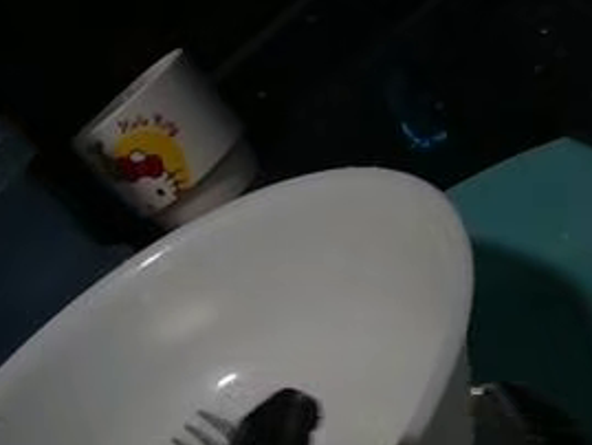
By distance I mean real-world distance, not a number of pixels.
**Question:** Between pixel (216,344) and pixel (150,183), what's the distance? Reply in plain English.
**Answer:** Pixel (216,344) and pixel (150,183) sit about 263 mm from each other.

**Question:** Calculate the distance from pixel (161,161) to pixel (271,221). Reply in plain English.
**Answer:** Pixel (161,161) and pixel (271,221) sit about 261 mm from each other.

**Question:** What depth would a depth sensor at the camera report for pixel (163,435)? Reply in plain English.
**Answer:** Relative to the camera, pixel (163,435) sits at a depth of 243 mm.

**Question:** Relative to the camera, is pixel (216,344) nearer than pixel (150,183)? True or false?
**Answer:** True.

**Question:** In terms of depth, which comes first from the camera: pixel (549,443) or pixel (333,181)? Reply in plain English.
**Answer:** Of pixel (549,443) and pixel (333,181), nearest the camera position is pixel (549,443).

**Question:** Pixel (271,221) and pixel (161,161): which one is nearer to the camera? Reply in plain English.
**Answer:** Between pixel (271,221) and pixel (161,161), the lens is nearest to pixel (271,221).

